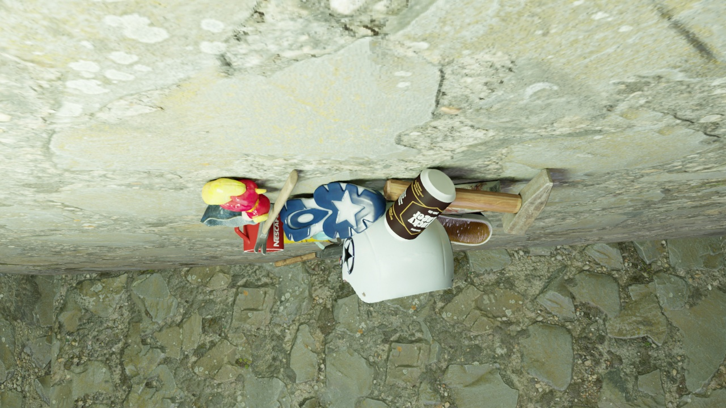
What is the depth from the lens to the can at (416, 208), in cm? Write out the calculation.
Edges: (447, 175), (392, 232)
True size across the line of sight ≈ 13.6 cm
Size in pixels = √((447 − 392)² + (232 − 175)²) = 79 px
Focal length ≈ 520 px
Distance from the camera = focal length × true size / size in pixels = 520 × 13.6 / 79 = 89.5 cm
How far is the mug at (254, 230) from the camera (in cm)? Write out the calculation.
Edges: (234, 230), (283, 230)
True size across the line of sight ≈ 10.9 cm
Size in pixels = 283 − 234 = 49 px
Distance from the camera = focal length × true size / size in pixels = 520 × 10.9 / 49 = 115.7 cm
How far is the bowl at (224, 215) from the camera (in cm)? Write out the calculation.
Edges: (200, 221), (255, 223)
True size across the line of sight ≈ 10.6 cm
Size in pixels = √((255 − 200)² + (223 − 221)²) = 55 px
Distance from the camera = focal length × true size / size in pixels = 520 × 10.6 / 55 = 100.2 cm
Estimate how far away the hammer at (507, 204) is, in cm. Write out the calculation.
Edges: (385, 198), (552, 187)
True size across the line of sight ≈ 30.7 cm
Size in pixels = √((552 − 385)² + (198 − 187)²) = 167 px
Distance from the camera = focal length × true size / size in pixels = 520 × 30.7 / 167 = 95.6 cm
